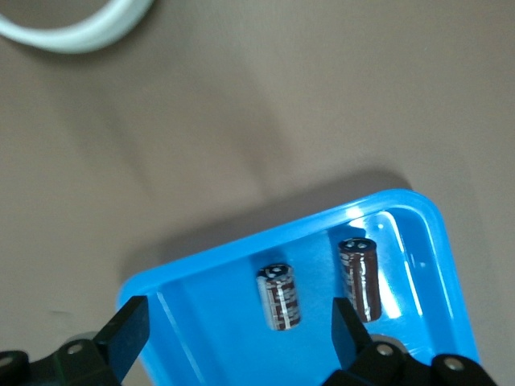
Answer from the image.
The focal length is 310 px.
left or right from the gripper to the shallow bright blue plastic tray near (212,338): Left
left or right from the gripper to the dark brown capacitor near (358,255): Right
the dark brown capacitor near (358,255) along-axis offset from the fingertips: 7.1 cm
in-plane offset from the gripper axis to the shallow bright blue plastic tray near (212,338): 3.4 cm to the left, then 8.0 cm down
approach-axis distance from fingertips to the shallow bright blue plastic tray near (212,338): 11.7 cm
